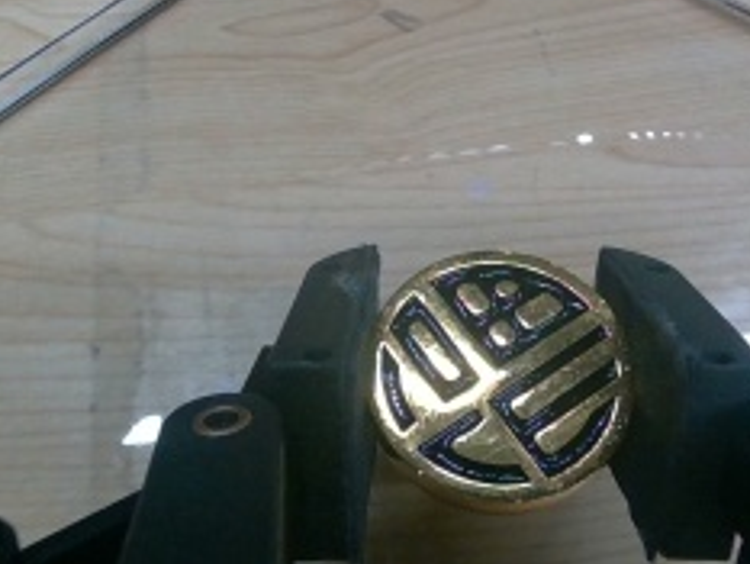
How far is the gold knob from where the picture was taken?
Answer: 7.5 centimetres
Does the gold knob measure wider than 5.8 centimetres across? Answer yes or no.
Answer: No
